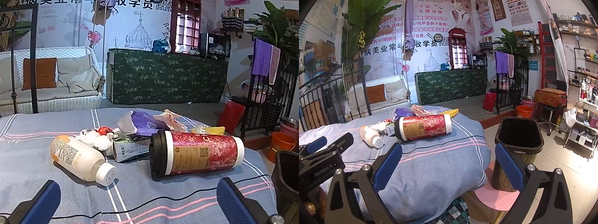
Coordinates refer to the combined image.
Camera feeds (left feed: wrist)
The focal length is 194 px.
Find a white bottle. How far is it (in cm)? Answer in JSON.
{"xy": [81, 159], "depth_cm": 31.7}
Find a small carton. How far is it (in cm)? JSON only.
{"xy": [130, 149], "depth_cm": 39.7}
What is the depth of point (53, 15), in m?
2.202
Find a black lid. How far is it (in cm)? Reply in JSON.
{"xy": [158, 154], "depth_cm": 32.0}
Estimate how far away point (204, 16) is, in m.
2.922
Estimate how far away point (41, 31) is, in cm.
223.0
